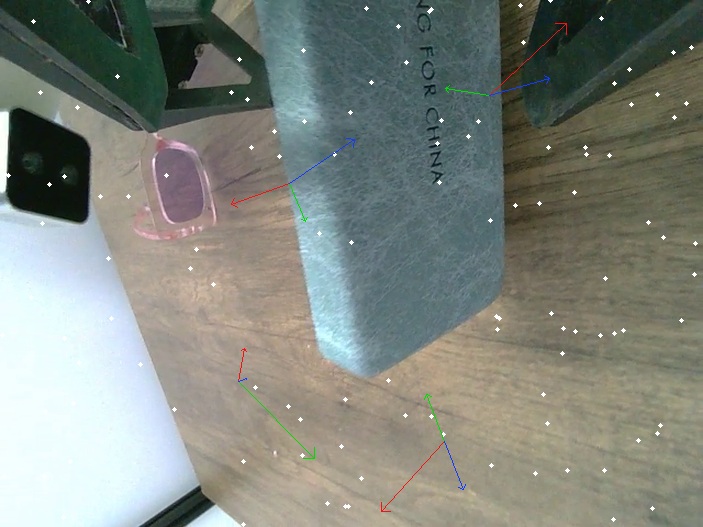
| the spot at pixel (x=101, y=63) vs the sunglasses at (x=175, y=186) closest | The spot at pixel (x=101, y=63) |
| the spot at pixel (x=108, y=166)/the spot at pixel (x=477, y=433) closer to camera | The spot at pixel (x=477, y=433) |
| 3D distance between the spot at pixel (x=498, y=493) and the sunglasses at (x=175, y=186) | 10 inches |
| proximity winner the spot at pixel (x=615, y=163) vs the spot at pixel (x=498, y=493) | The spot at pixel (x=615, y=163) |
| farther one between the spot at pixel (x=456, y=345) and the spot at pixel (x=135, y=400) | The spot at pixel (x=135, y=400) |
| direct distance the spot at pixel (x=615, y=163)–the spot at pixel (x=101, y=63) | 5 inches |
